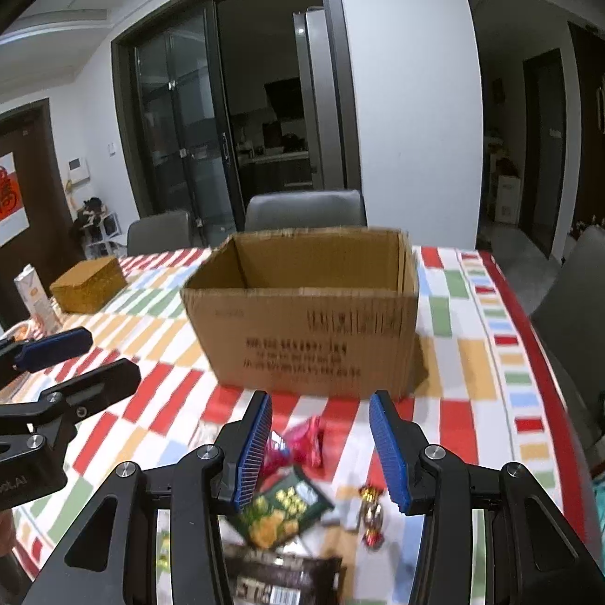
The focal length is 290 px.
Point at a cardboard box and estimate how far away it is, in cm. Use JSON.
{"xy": [307, 312], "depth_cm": 24.7}
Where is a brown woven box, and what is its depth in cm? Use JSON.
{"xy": [87, 286], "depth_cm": 53.9}
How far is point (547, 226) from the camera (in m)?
2.068
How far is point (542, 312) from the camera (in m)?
0.645
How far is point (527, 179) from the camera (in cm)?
231.7
